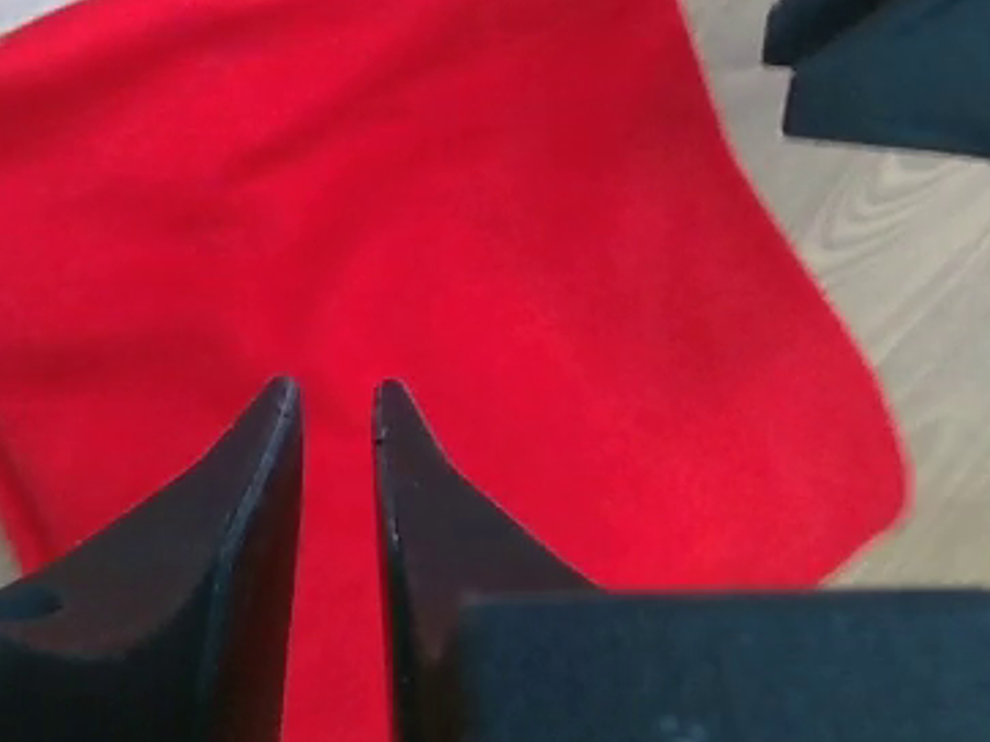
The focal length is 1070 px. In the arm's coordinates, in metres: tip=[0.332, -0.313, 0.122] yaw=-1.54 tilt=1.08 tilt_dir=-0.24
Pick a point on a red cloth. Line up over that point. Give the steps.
Red cloth: at (410, 145)
Where the gripper would land: (186, 412)
Gap right in the picture ~ 0.051 m
Gap up in the picture ~ 0.059 m
Picture right, in the arm's axes = (cos(yaw), sin(yaw)) = (cos(-1.54), sin(-1.54)) = (0.031, -1.000)
Picture up, in the arm's axes = (-sin(yaw), cos(yaw)) = (1.000, 0.031)
Move = gap right * picture right + gap up * picture up = 0.051 * (0.031, -1.000) + 0.059 * (1.000, 0.031) = (0.061, -0.049) m
New position = tip + move = (0.332, -0.313) + (0.061, -0.049) = (0.393, -0.362) m
Distance to move = sqrt(0.061**2 + (-0.049)**2) = 0.078 m
Lined up before the move (within 0.02 m)? 0.078 >= 0.02, so no
